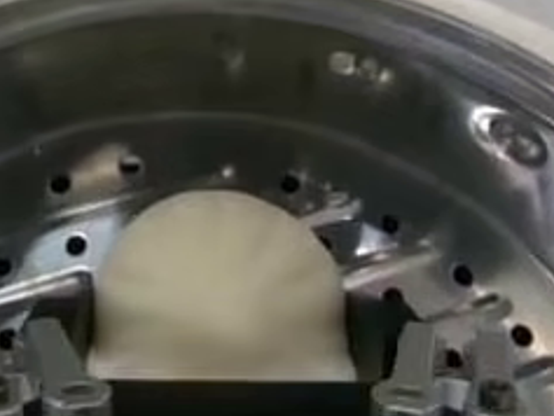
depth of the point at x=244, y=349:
9.0 inches
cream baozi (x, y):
x=218, y=279
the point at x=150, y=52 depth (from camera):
8.9 inches
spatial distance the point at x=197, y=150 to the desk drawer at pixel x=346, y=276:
no desk drawer in view
